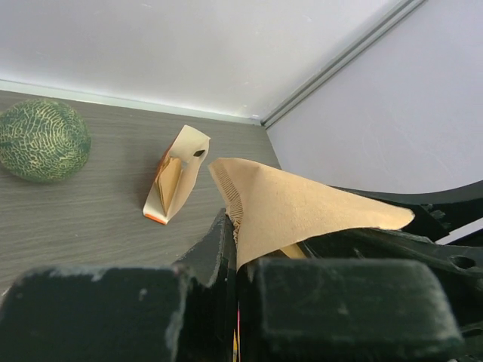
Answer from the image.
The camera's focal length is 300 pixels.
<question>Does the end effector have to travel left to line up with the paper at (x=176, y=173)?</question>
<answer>yes</answer>
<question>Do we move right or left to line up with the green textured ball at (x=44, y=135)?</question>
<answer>left</answer>
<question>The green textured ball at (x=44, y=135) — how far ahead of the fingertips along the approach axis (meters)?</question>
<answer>0.213</answer>
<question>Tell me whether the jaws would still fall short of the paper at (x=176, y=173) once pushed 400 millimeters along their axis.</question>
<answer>no</answer>
